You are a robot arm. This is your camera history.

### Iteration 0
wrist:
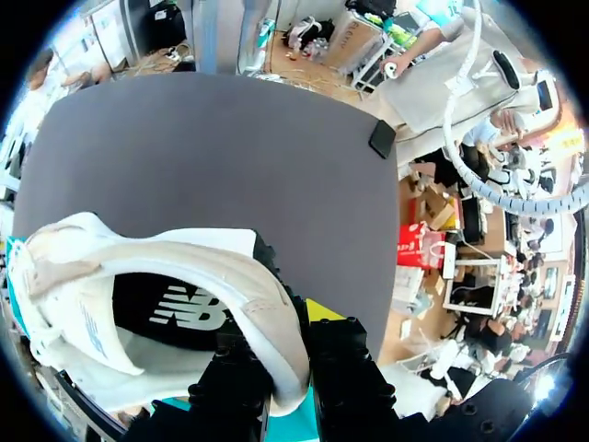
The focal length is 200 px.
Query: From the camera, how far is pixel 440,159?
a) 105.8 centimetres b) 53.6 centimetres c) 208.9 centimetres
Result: a
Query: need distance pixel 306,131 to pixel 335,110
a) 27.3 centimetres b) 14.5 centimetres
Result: b
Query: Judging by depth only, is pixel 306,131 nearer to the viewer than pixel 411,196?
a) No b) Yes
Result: b

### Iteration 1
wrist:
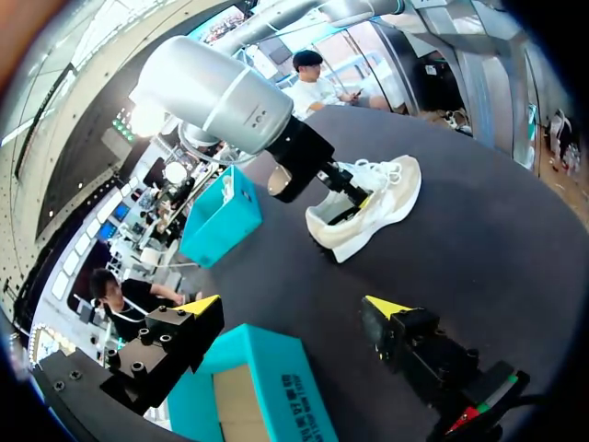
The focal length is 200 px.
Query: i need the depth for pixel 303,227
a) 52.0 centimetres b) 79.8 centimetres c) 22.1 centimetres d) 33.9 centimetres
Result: a
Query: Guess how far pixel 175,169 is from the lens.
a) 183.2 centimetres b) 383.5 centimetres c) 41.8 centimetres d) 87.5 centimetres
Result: b
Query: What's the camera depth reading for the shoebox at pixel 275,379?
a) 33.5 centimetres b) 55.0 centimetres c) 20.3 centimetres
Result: c
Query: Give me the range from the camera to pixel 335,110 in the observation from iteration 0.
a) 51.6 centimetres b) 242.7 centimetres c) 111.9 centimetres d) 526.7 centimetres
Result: a
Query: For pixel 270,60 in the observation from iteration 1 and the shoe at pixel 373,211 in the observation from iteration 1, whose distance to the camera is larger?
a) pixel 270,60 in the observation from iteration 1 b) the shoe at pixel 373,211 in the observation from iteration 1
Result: a
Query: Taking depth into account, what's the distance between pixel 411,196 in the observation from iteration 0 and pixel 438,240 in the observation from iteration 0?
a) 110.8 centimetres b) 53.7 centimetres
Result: b
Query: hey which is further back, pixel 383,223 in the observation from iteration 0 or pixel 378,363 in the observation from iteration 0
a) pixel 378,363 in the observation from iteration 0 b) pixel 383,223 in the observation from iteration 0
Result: a
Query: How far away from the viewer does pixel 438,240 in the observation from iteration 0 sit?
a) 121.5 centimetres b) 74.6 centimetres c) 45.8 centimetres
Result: a
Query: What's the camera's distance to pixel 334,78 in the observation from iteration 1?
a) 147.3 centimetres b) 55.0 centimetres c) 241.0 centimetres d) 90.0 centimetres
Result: a
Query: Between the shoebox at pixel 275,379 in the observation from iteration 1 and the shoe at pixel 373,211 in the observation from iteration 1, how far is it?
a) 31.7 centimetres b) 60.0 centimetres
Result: a
